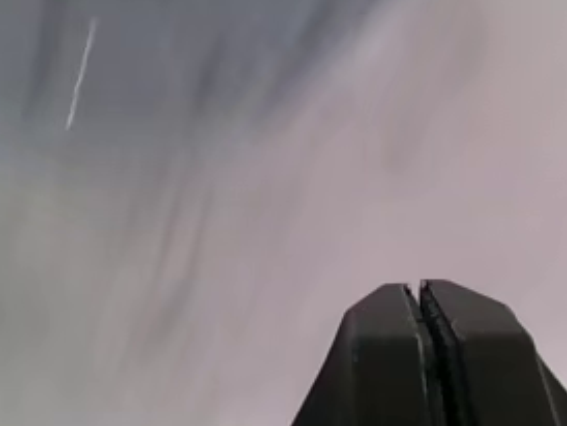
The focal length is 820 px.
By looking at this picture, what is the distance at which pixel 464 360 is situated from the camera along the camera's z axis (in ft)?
0.24

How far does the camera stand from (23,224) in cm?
13.6

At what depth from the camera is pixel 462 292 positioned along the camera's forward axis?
8.9 centimetres

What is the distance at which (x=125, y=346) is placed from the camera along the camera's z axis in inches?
5.78

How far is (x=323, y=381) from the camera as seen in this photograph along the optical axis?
7.4 centimetres

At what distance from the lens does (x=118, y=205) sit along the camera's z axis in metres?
0.14

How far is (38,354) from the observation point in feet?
0.47

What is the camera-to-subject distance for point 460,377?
0.233 feet

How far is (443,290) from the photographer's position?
89 mm
